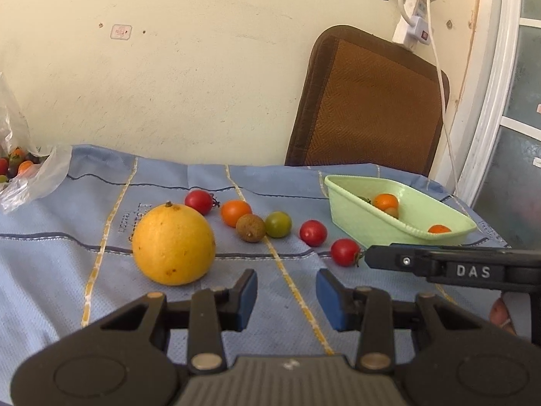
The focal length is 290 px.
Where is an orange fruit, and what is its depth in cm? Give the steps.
Position in the image: (231, 209)
Opposite edges: (223, 220), (245, 202)
Span in the image = √((245 - 223)² + (220 - 202)²) = 28 px
True span ≈ 3.1 cm
Depth = focal length · true span / span in the image = 290 · 3.1 / 28 = 32.1 cm
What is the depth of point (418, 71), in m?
0.514
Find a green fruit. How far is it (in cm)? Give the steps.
Position in the image: (278, 223)
Opposite edges: (278, 211), (278, 238)
Span in the image = 238 - 211 = 27 px
True span ≈ 2.7 cm
Depth = focal length · true span / span in the image = 290 · 2.7 / 27 = 29.0 cm
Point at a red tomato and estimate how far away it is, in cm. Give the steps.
Position in the image: (312, 232)
Opposite edges: (303, 223), (323, 242)
Span in the image = √((323 - 303)² + (242 - 223)²) = 28 px
True span ≈ 2.9 cm
Depth = focal length · true span / span in the image = 290 · 2.9 / 28 = 30.0 cm
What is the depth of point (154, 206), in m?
0.304
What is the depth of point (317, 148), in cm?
52.9
